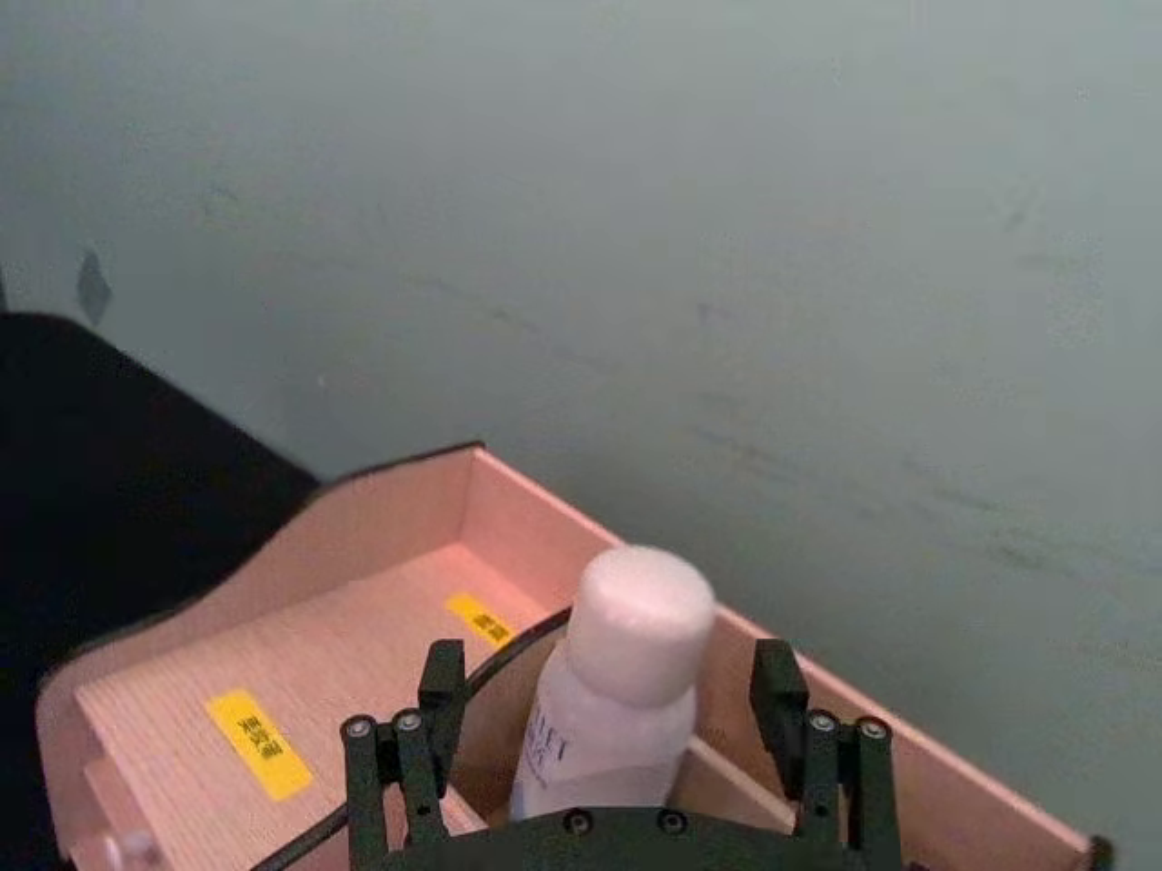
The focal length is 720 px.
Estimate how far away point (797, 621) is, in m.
0.35
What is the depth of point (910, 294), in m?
0.29
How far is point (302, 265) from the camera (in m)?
0.50
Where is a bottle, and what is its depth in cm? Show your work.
Pixel: (610, 721)
Edges: (541, 673), (693, 710)
Size in the image = sqrt((693 - 541)^2 + (710 - 673)^2) = 156 px
Physical size: about 4.1 cm
Depth = focal length * physical size / size in the image = 720 * 4.1 / 156 = 18.9 cm
